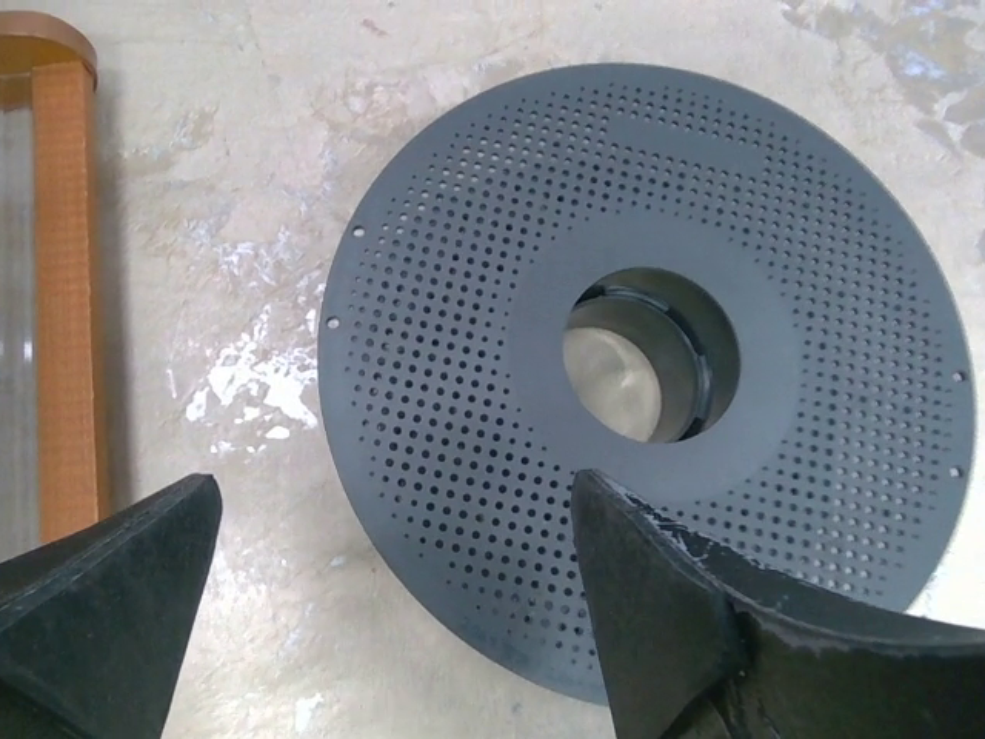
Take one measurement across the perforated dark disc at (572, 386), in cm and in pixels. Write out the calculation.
True size ≈ 19.7 cm
Edges: (334, 460), (939, 273)
Size in the image = sqrt((939 - 334)^2 + (460 - 273)^2) = 633 px
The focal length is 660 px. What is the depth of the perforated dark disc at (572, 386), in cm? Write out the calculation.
Distance = focal length * true size / size in the image = 660 * 19.7 / 633 = 20.5 cm
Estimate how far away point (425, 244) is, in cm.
20.0
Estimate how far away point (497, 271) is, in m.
0.200
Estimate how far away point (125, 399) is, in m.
0.250
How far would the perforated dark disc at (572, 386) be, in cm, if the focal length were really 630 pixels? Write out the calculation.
Distance = focal length * true size / size in the image = 630 * 19.7 / 633 = 19.6 cm
